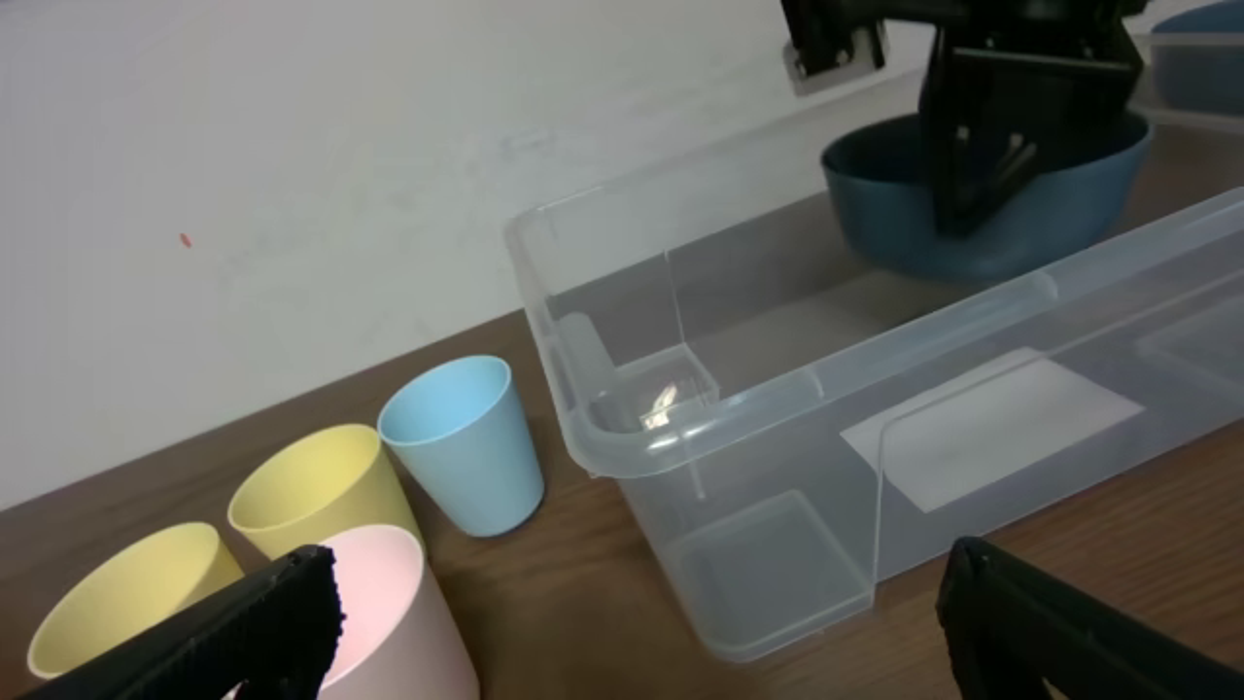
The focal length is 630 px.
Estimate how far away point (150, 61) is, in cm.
46.8
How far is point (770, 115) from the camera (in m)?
0.599
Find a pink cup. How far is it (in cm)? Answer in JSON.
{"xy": [403, 660], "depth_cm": 21.9}
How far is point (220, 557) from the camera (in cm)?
28.6
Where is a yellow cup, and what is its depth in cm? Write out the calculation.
Pixel: (339, 498)
Edge pixels: (230, 503), (395, 478)
Apparent size = √((395 − 230)² + (503 − 478)²) = 167 px
Actual size ≈ 8.2 cm
Depth = focal length × actual size ÷ apparent size = 630 × 8.2 ÷ 167 = 30.9 cm
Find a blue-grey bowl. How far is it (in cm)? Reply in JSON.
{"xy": [1056, 216], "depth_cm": 29.2}
